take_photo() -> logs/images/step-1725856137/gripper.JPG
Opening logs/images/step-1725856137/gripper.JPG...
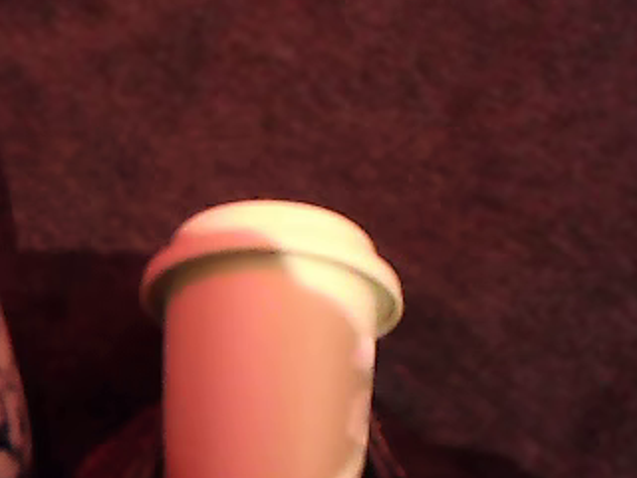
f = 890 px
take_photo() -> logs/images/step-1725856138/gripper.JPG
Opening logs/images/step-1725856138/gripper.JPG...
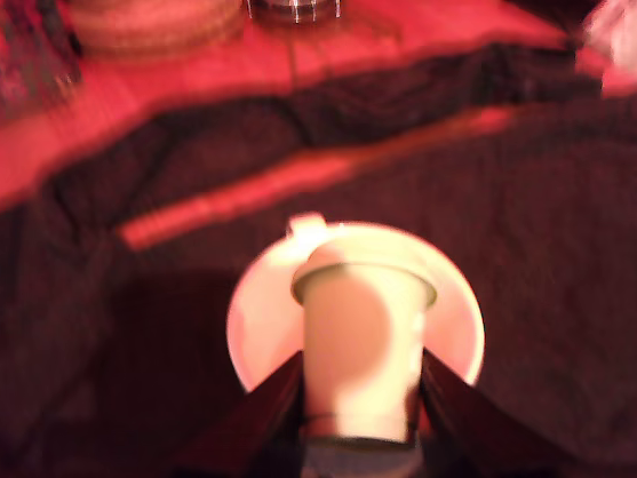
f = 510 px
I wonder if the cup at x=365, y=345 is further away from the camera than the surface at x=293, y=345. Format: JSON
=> {"answer": false}
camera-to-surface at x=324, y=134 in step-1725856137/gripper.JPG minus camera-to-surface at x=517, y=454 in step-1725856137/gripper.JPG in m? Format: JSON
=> {"answer_m": 0.040}
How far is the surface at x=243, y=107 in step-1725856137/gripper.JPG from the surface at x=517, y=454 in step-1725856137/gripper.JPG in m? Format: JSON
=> {"answer_m": 0.082}
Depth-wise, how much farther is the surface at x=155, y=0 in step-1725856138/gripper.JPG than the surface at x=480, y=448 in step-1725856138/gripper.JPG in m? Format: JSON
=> {"answer_m": 0.345}
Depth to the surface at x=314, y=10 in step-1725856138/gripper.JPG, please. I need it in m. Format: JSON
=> {"answer_m": 0.472}
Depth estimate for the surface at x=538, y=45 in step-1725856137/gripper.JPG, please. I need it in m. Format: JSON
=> {"answer_m": 0.183}
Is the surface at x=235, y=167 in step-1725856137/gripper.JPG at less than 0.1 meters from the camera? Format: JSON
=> {"answer": false}
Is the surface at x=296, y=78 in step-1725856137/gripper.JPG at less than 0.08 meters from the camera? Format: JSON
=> {"answer": false}
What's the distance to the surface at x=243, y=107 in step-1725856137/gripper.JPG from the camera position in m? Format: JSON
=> {"answer_m": 0.172}
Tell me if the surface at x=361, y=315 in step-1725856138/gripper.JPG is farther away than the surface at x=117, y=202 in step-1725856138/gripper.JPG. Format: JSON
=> {"answer": false}
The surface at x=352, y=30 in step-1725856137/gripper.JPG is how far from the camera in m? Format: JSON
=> {"answer_m": 0.186}
